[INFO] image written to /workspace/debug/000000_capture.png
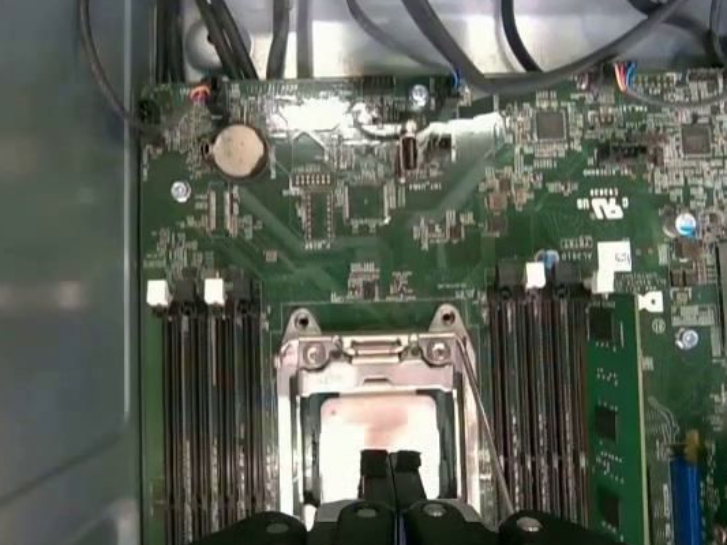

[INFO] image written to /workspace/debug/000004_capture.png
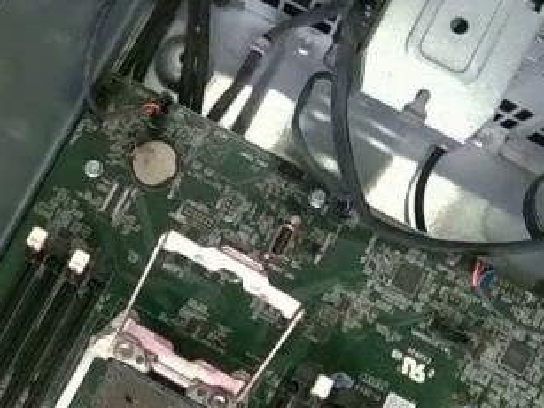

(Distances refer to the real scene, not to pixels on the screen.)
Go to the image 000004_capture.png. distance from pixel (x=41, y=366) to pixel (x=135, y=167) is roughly 0.097 m
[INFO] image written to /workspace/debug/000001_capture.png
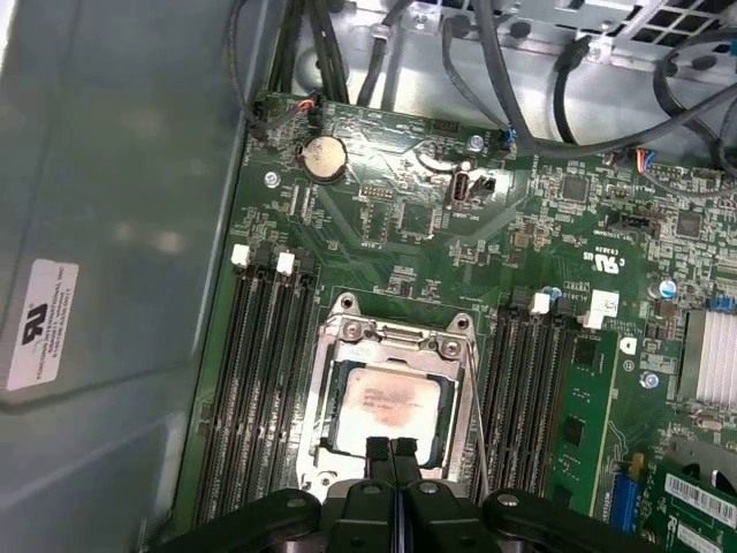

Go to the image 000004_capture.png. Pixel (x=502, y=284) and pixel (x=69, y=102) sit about 0.205 m from each other.
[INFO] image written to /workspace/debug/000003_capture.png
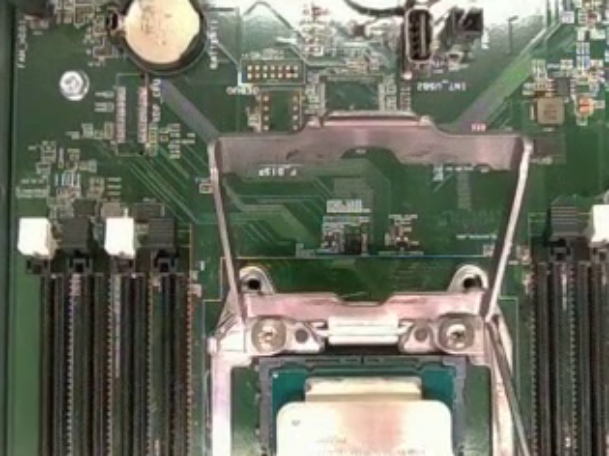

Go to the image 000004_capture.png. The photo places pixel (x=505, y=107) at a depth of 0.328 m.
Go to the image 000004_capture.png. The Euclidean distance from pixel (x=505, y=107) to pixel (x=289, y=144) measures 0.094 m.
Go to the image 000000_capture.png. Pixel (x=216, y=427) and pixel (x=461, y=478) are 0.094 m apart.
